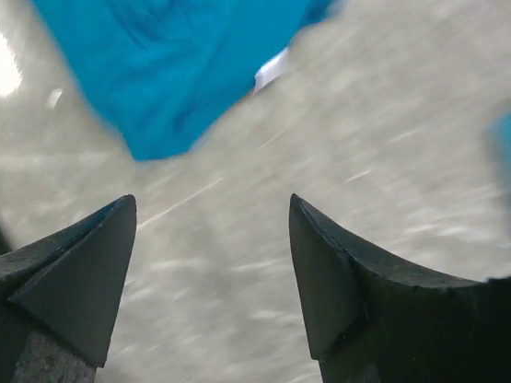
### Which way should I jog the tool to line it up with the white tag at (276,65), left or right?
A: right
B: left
A: right

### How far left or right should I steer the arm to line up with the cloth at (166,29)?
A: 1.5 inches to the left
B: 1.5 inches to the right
A: 1.5 inches to the left

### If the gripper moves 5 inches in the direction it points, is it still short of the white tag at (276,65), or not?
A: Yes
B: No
A: Yes

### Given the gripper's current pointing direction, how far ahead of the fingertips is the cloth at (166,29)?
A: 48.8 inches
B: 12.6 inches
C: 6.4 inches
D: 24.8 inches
C: 6.4 inches

